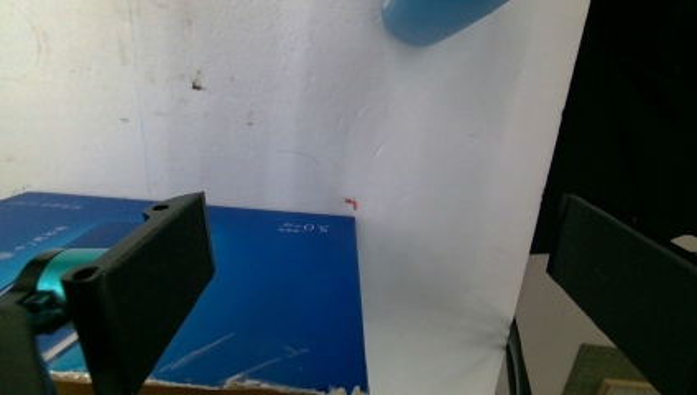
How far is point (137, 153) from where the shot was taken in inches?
10.05

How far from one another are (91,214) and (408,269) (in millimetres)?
228

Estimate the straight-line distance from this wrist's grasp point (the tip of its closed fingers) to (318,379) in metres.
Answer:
0.059

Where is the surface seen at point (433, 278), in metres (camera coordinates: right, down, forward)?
(0.069, 0.066, 0.291)

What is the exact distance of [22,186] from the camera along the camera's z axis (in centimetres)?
26.1

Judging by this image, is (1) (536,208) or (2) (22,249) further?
(1) (536,208)

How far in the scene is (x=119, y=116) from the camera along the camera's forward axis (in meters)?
0.247

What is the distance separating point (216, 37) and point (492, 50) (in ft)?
0.605

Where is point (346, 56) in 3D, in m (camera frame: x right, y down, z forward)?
(-0.002, -0.094, 0.239)

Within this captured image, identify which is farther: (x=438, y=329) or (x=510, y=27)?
(x=438, y=329)

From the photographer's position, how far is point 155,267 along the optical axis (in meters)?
0.069

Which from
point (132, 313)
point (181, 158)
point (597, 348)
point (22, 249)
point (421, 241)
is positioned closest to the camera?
point (132, 313)

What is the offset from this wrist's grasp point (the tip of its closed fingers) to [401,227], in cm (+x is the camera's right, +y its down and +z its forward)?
(3.2, 1.6, 16.3)

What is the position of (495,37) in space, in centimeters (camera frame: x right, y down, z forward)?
(9.8, -10.7, 23.7)

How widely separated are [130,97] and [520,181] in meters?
0.286

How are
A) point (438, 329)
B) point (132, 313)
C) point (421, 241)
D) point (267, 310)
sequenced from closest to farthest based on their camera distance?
1. point (132, 313)
2. point (267, 310)
3. point (421, 241)
4. point (438, 329)

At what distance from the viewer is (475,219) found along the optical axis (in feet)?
0.905

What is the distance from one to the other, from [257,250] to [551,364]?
4.007ft

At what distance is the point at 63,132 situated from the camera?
250mm

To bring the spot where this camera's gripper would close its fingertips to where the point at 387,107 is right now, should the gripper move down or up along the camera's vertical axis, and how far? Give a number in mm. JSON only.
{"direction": "up", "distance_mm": 70}

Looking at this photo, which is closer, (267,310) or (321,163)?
(267,310)

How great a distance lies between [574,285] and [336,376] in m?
0.081

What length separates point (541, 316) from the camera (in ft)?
3.386

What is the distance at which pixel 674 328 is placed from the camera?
64 mm

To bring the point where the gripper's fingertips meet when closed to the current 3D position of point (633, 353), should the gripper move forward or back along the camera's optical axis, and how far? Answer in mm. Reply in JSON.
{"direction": "back", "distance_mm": 41}

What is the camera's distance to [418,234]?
279 millimetres

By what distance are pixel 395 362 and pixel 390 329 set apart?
35 millimetres
